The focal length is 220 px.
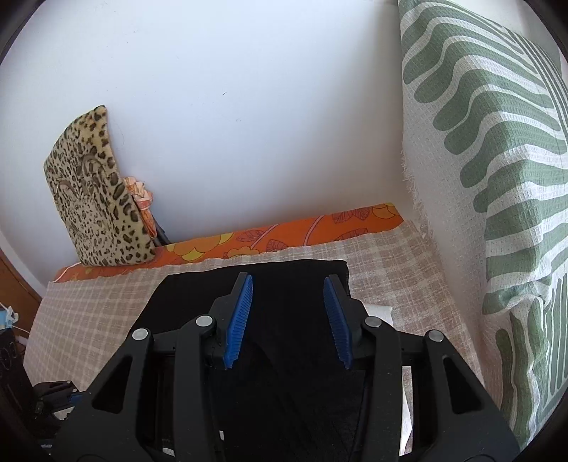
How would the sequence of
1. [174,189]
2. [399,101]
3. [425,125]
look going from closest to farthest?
[425,125], [399,101], [174,189]

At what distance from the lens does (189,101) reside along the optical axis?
12.26 inches

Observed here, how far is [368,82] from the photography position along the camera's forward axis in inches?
11.47

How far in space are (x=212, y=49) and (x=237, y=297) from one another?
36.7 centimetres

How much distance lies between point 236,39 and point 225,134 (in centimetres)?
17.3

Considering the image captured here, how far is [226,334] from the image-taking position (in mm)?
70

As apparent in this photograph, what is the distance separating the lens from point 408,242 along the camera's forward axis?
0.29 metres

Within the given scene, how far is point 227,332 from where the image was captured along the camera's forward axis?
0.234 feet

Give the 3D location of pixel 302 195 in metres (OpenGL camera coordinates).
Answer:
(0.034, 0.056, -0.430)

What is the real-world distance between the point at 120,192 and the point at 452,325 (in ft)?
1.85

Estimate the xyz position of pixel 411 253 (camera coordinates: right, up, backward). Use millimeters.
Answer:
(179, -42, -274)

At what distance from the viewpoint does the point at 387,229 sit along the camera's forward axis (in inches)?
13.07

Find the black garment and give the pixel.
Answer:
(284, 341)

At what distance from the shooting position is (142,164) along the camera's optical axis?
376 millimetres

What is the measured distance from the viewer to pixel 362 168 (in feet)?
1.28

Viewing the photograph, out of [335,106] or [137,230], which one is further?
[137,230]

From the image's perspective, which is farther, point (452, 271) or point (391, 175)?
point (391, 175)

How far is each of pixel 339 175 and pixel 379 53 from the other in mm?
247
